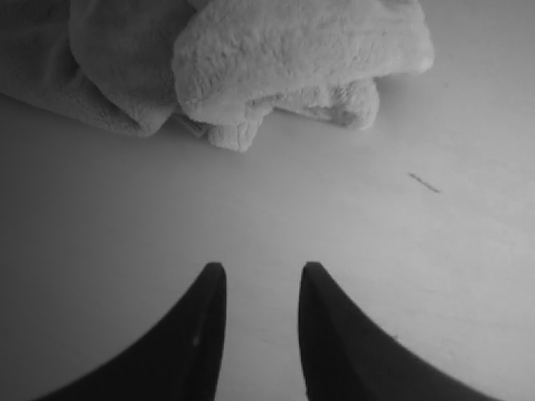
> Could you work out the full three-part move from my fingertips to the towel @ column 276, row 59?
Right by 5 mm, up by 61 mm, forward by 69 mm.
